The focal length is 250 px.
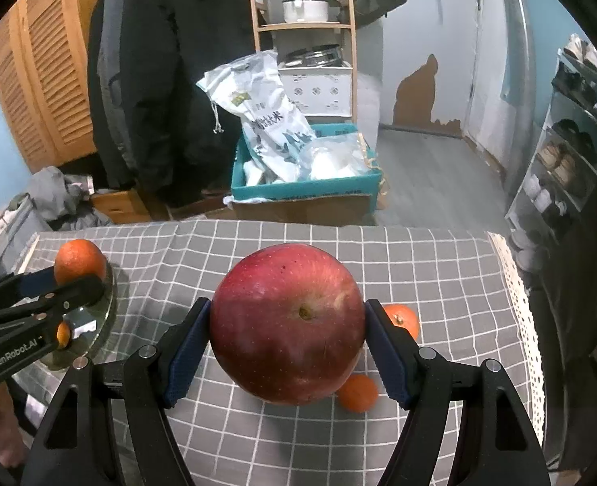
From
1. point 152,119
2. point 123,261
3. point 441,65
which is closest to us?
point 123,261

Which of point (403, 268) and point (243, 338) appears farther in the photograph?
point (403, 268)

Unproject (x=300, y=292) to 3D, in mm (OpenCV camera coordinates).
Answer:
(1, 18, 91)

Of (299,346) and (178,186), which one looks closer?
(299,346)

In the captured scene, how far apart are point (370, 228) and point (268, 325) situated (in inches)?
13.27

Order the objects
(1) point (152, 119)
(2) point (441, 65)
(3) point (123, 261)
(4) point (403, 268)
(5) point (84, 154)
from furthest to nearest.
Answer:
(2) point (441, 65) → (5) point (84, 154) → (1) point (152, 119) → (3) point (123, 261) → (4) point (403, 268)

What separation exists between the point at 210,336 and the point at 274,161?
0.55 metres

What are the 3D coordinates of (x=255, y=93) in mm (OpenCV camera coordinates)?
(-103, -372, 534)

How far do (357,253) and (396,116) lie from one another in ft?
4.92

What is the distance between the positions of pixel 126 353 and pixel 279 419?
8.73 inches

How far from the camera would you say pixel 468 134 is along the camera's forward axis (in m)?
1.39

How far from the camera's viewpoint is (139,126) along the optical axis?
48.6 cm

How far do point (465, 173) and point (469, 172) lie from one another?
4.0cm

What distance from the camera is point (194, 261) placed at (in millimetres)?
376

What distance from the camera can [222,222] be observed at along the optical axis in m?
0.42

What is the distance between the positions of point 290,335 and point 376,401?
24.9 cm

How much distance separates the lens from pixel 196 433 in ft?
0.70

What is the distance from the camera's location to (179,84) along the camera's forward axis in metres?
0.49

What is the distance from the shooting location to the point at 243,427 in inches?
8.93

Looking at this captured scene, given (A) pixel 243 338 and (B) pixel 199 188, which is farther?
(B) pixel 199 188

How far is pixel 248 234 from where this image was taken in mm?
406

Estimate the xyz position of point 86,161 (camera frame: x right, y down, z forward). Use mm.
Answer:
(-992, -382, 802)

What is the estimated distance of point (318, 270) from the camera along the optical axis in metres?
0.10
